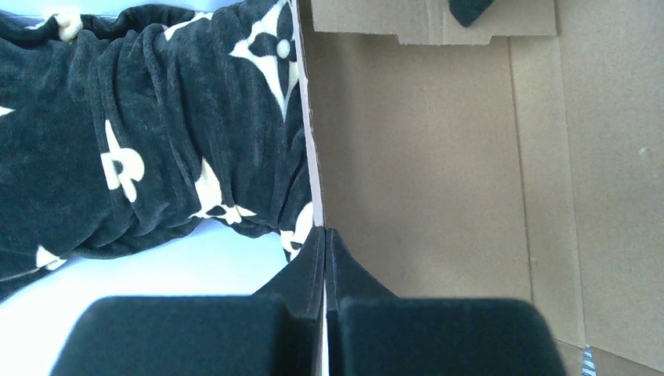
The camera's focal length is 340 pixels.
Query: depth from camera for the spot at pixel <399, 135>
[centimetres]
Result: 18.7cm
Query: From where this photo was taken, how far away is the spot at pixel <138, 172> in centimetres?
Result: 44.2cm
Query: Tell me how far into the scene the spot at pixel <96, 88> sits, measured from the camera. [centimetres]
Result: 43.4cm
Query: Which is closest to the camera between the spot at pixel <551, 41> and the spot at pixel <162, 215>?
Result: the spot at pixel <551, 41>
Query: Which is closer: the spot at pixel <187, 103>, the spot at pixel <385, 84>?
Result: the spot at pixel <385, 84>
